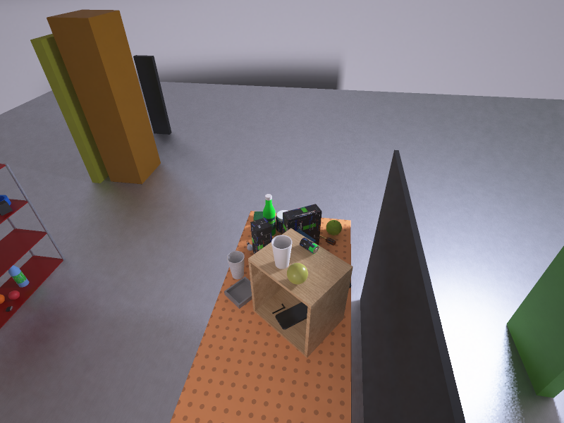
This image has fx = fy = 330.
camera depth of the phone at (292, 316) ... 1.27 m.
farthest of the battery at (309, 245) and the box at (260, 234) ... The box.
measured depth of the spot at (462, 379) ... 1.75 m.
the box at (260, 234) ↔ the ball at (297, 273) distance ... 0.46 m.
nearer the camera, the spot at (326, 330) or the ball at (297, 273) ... The ball at (297, 273).
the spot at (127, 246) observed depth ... 2.57 m.
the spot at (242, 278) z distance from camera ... 1.41 m.
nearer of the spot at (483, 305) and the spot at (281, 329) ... The spot at (281, 329).
